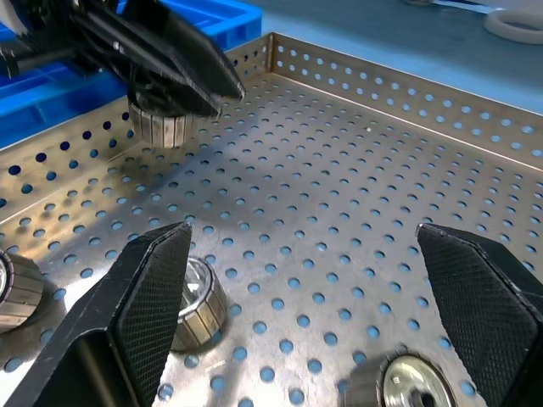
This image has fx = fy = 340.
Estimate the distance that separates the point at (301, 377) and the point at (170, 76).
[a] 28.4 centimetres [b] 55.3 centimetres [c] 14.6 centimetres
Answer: c
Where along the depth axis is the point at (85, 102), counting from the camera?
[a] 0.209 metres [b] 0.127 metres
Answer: a
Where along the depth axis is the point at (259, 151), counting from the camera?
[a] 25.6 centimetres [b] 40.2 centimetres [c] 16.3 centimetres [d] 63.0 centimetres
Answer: a
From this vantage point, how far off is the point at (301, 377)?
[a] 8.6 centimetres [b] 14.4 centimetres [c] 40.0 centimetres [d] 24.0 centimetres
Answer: b
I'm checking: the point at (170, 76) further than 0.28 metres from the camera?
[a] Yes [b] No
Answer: b
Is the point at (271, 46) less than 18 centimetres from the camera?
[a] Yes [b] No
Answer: b
